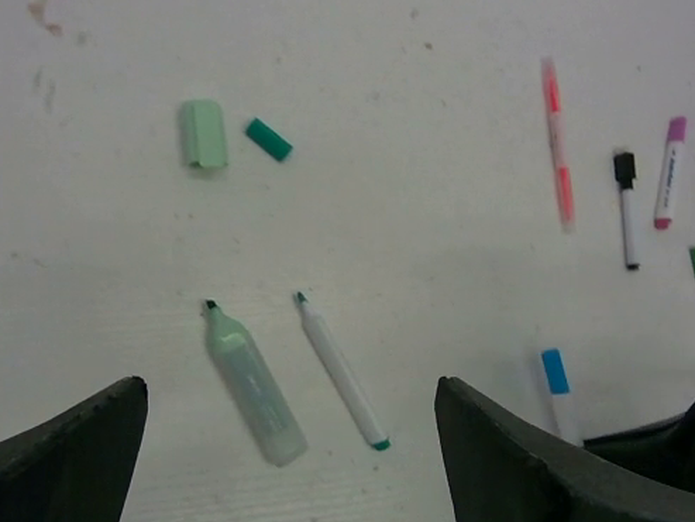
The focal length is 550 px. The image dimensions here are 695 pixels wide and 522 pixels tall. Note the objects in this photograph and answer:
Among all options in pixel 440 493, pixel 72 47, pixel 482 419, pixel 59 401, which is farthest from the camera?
pixel 440 493

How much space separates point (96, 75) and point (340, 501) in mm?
291

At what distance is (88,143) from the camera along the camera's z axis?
307mm

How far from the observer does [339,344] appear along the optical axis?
1.144 ft

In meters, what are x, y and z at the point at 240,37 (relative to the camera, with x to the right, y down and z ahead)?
(-0.070, -0.145, 0.363)

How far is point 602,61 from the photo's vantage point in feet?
1.719

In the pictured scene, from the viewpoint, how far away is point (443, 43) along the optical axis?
44.1 cm

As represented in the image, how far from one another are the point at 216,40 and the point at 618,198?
362 mm

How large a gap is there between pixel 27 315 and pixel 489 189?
1.069 feet

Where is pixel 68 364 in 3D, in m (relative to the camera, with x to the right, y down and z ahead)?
(-0.146, 0.054, 0.279)

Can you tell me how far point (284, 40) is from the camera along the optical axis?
37.7cm

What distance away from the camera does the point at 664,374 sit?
0.475m

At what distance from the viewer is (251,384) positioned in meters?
0.305

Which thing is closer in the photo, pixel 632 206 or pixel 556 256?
pixel 556 256

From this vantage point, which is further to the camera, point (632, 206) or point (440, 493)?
point (632, 206)

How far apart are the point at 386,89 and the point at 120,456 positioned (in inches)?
13.45

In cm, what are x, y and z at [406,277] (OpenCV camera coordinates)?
(4.0, 1.1, 38.1)

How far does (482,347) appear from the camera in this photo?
0.397 m

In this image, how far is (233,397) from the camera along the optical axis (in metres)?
0.312

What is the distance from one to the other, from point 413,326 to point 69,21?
0.281 m

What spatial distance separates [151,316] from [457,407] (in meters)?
0.223

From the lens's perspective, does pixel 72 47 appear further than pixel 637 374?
No

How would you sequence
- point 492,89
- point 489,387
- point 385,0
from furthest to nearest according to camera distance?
point 492,89
point 385,0
point 489,387
